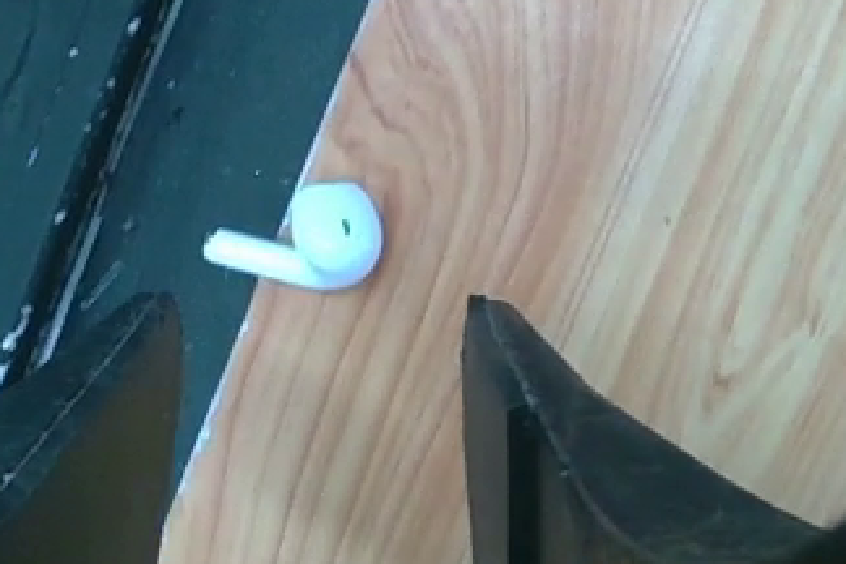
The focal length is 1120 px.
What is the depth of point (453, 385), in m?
0.196
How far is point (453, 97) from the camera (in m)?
0.196
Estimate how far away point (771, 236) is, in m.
0.188
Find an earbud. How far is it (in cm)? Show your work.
Pixel: (327, 259)
Opposite edges: (252, 275), (378, 212)
Size in the image = sqrt((378 - 252)^2 + (275 - 212)^2) = 141 px
Actual size: about 2.5 cm
Depth = focal length * actual size / size in the image = 1120 * 2.5 / 141 = 19.9 cm
